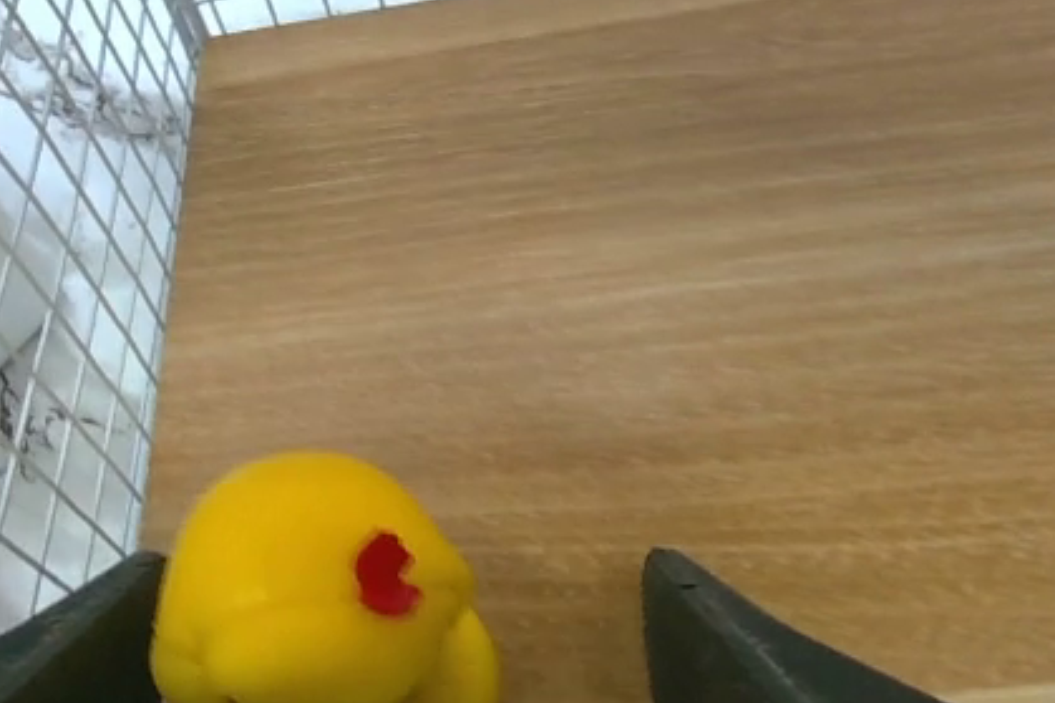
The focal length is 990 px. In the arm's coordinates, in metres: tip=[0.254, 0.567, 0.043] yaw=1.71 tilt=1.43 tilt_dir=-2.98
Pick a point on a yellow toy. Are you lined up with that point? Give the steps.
Yellow toy: at (318, 618)
Spot straight below the gripper: (404, 579)
Error right in the picture: about 0.000 m
Error up in the picture: about -0.022 m
Picture right, in the arm's axes = (cos(yaw), sin(yaw)) = (cos(1.71), sin(1.71)) = (-0.139, 0.990)
Picture up, in the arm's axes = (-sin(yaw), cos(yaw)) = (-0.990, -0.139)
Move = error right * picture right + error up * picture up = 0.000 * (-0.139, 0.990) + (-0.022) * (-0.990, -0.139) = (0.022, 0.003) m
Target = tip + move = (0.254, 0.567) + (0.022, 0.003) = (0.276, 0.570) m
Distance to move = sqrt(0.022^2 + 0.003^2) = 0.022 m
Lined up (within 0.02 m)? 0.022 >= 0.02, so no
